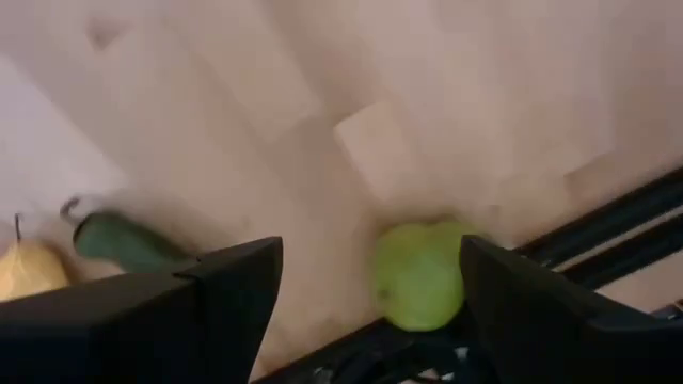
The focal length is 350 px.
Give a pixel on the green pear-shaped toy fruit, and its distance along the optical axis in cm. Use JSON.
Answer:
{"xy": [418, 271], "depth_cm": 23.7}

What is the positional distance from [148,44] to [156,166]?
0.080m

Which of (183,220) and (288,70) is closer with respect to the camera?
(288,70)

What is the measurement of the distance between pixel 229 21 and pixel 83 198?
161 millimetres

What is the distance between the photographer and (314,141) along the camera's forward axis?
24.4 centimetres

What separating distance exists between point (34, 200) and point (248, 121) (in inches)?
6.29

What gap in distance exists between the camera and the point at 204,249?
10.72 inches

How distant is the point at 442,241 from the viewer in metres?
0.241

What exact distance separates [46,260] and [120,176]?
8.1 centimetres

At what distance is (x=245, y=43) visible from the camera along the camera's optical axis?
210mm

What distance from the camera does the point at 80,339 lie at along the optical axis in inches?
1.48

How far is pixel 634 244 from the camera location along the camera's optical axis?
0.309 meters

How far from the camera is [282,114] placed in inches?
9.16

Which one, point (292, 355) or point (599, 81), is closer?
point (599, 81)

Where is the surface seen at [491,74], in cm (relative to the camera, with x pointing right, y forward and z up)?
(10.4, 23.6, 8.1)

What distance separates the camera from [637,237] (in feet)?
1.016

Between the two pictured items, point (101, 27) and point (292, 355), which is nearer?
point (101, 27)

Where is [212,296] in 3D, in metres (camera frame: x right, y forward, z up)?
(-0.024, 0.066, -0.020)
